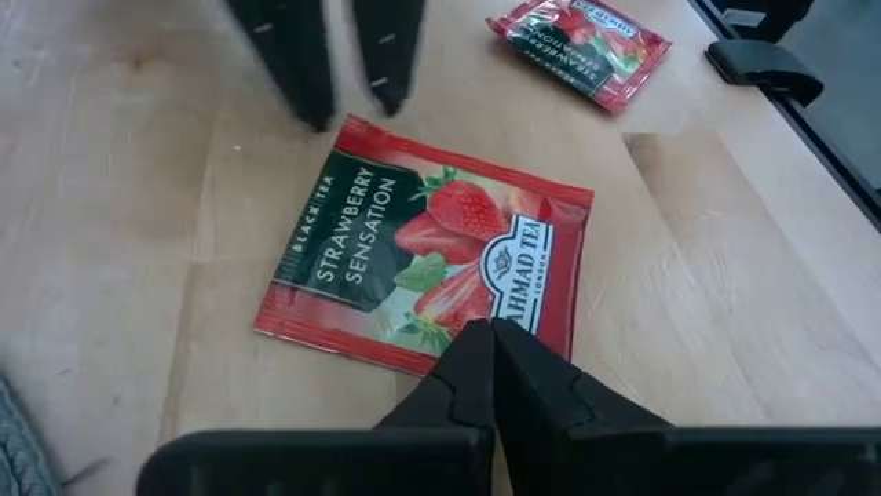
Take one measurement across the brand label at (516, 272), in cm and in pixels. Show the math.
Actual span ~ 1.9 cm
Opposite edges: (481, 267), (545, 277)
Apparent span = sqrt((545 - 481)**2 + (277 - 267)**2) = 65 px
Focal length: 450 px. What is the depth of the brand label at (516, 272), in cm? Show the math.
Distance = focal length * actual span / apparent span = 450 * 1.9 / 65 = 13.2 cm
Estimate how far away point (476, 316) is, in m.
0.121
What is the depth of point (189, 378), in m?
0.099
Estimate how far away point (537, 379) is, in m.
0.073
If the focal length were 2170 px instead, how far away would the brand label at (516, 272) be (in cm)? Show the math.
Distance = focal length * actual span / apparent span = 2170 * 1.9 / 65 = 63.4 cm
